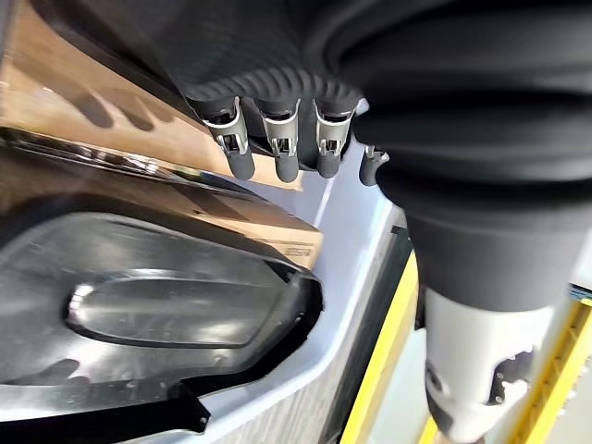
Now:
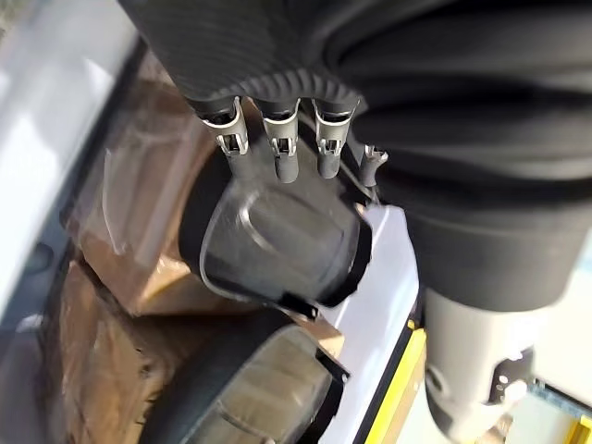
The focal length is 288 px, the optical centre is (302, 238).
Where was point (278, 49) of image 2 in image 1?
on the gripper
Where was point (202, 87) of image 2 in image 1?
on the gripper
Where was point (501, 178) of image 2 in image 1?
on the gripper
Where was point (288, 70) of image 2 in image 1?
on the gripper
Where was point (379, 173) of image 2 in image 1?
on the gripper
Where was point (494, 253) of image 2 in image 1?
on the gripper
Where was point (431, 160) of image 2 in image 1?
on the gripper
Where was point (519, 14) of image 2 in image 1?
on the gripper
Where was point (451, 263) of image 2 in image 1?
on the gripper
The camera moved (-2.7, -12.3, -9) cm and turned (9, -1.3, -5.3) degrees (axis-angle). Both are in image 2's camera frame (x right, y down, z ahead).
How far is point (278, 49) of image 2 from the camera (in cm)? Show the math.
Same point in image 1: it moves with the camera, so can't triangulate
Depth by eye ≈ 6.8 cm
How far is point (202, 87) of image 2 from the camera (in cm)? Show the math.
Same point in image 1: it moves with the camera, so can't triangulate
Depth by eye ≈ 8.8 cm
